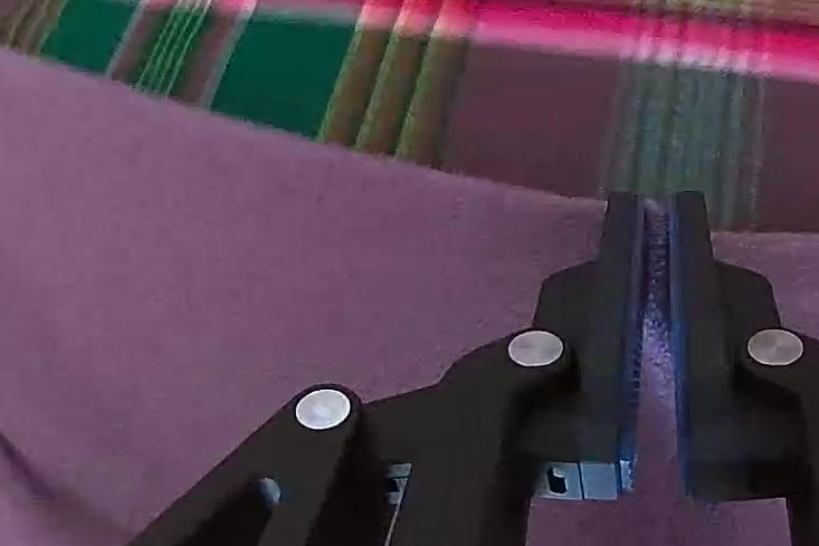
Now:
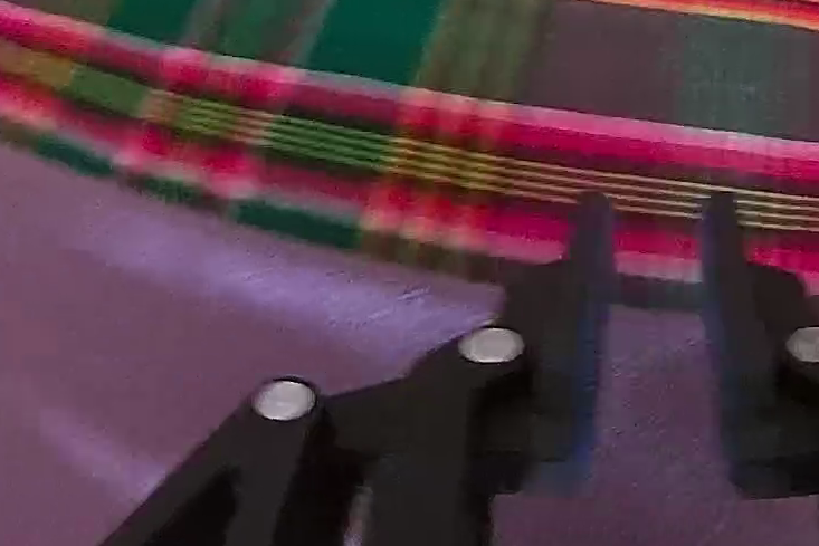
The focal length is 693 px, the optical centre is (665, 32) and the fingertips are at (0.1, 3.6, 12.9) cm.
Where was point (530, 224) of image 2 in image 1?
[512, 9]
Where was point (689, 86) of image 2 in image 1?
out of view
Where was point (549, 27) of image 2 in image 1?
out of view
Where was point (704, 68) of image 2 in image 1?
out of view
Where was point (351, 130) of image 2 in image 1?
out of view
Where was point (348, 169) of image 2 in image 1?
out of view
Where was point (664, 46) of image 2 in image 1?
out of view
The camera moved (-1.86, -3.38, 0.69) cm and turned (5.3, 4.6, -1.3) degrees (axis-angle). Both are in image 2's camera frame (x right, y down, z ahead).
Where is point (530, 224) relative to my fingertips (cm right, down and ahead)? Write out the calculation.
Same point in image 1: (512, 9)
Lens distortion: small
Without the rotation = (512, 9) rotated by (-5.3, -4.6, 1.3) degrees = (452, 69)
Disparity in y = 69 - 224 = -155 px
Pixels from centre = 69 - 32 = 37 px
Depth = (focal length × move down - pixels from centre × move ahead) / disparity = (693 × (-3.38) - 37 × 0.69) / (-155) = (-2342.34 - 25.53) / (-155) = -2367.87 / (-155) = 15.3 cm
Right of the camera ≈ -3.1 cm
Down from the camera ≈ 4.4 cm
From the fingertips = (right, down, depth) - fingertips = (-3.1, 4.4, 15.3) - (0.1, 3.6, 12.9) = (-3.2, 0.8, 2.4) cm
Between the fingers? no
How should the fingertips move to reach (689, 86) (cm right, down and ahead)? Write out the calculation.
Same point in image 1: out of view, so can't triangulate
Depth ≈ 17.4 cm
Right of the camera = (x - centre x) × depth / focal length = (689 - 665) × 17.4 / 693 = 0.6 cm
Down from the camera = (y - centre y) × depth / focal length = (86 - 32) × 17.4 / 693 = 1.4 cm
From the fingertips = (right, down, depth) - fingertips = (0.6, 1.4, 17.4) - (0.1, 3.6, 12.9) = (0.5, -2.2, 4.5) cm
Between the fingers? no
